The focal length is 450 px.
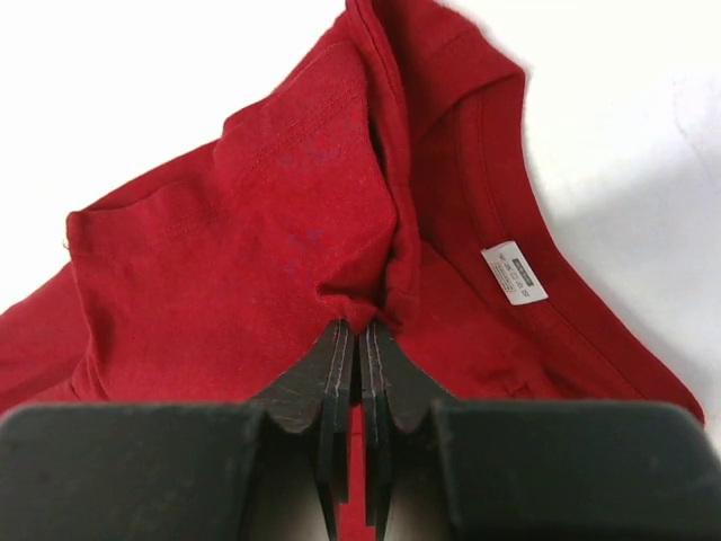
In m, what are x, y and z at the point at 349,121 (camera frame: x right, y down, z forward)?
(-0.003, -0.052, 0.157)

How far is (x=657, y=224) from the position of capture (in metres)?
0.16

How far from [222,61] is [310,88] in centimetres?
6.8

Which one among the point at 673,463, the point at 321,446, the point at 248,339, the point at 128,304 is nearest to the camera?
the point at 673,463

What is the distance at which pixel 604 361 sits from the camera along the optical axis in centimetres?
17.5

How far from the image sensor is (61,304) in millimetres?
278

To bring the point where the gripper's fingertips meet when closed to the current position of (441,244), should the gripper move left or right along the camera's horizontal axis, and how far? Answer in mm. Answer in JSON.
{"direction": "right", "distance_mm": 38}

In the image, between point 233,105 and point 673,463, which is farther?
point 233,105

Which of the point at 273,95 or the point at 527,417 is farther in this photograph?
the point at 273,95

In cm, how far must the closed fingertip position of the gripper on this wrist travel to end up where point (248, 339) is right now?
7.8

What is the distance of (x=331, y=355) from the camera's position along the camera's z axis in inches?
4.21

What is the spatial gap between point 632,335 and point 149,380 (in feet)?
0.75

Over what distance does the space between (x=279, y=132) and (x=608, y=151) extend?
12.4 cm

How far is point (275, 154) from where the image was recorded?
17.8cm

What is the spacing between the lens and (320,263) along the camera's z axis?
0.18 m

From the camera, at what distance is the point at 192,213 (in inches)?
8.54

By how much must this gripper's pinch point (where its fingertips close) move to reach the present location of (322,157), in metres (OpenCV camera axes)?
(-0.010, -0.060, 0.016)

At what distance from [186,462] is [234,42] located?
212 mm

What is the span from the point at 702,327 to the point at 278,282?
16.9 centimetres

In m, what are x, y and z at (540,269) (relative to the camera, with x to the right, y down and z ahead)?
(0.071, 0.000, 0.173)

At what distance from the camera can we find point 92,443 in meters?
0.03

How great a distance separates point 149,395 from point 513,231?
199 mm

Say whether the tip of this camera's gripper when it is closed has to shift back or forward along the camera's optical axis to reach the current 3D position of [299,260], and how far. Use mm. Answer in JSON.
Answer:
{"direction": "forward", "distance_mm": 39}

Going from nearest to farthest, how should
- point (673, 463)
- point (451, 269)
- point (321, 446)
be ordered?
1. point (673, 463)
2. point (321, 446)
3. point (451, 269)

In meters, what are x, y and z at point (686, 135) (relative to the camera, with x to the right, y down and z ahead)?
(0.113, -0.046, 0.151)

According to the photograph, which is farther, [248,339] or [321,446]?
[248,339]

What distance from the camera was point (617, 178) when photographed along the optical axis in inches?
6.36
